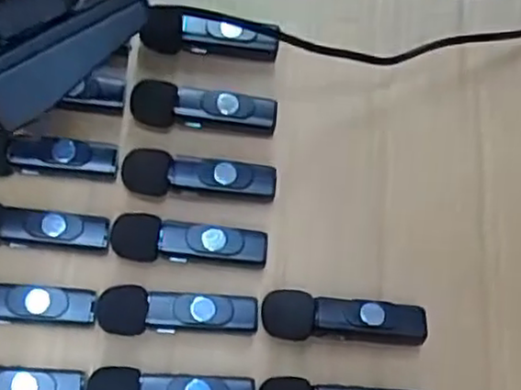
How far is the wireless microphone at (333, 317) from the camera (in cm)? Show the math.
Edges: (260, 314), (426, 321)
Actual size across the line of sight: about 6.7 cm
Apparent size = sqrt((426 - 260)^2 + (321 - 314)^2) = 166 px
Focal length: about 680 px
Distance = focal length * actual size / apparent size = 680 * 6.7 / 166 = 27.4 cm
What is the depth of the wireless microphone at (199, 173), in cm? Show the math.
Edges: (120, 171), (277, 177)
Actual size across the line of sight: about 6.8 cm
Apparent size = sqrt((277 - 120)^2 + (177 - 171)^2) = 157 px
Distance = focal length * actual size / apparent size = 680 * 6.8 / 157 = 29.5 cm
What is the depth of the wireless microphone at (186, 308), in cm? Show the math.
Edges: (95, 310), (257, 310)
Actual size across the line of sight: about 6.6 cm
Apparent size = 257 - 95 = 162 px
Distance = focal length * actual size / apparent size = 680 * 6.6 / 162 = 27.7 cm
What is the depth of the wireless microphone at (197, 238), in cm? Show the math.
Edges: (110, 236), (267, 244)
Actual size across the line of sight: about 6.6 cm
Apparent size = sqrt((267 - 110)^2 + (244 - 236)^2) = 157 px
Distance = focal length * actual size / apparent size = 680 * 6.6 / 157 = 28.6 cm
